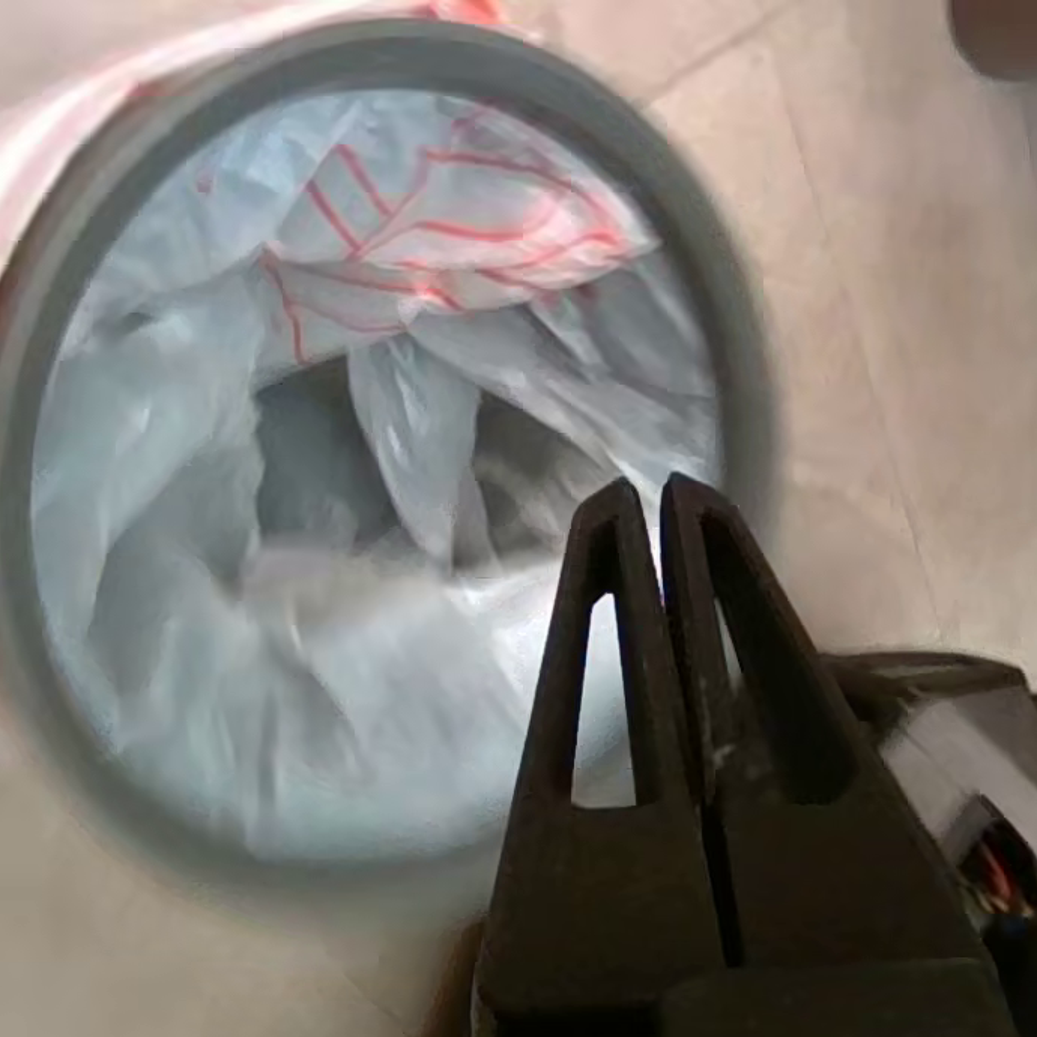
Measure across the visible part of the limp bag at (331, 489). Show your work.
Actual size ≈ 20.5 cm
Opposite edges: (144, 783), (553, 143)
Apparent size = √((553 − 144)² + (783 − 143)²) = 760 px
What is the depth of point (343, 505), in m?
0.408
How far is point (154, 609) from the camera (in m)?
0.268
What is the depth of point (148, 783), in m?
0.237
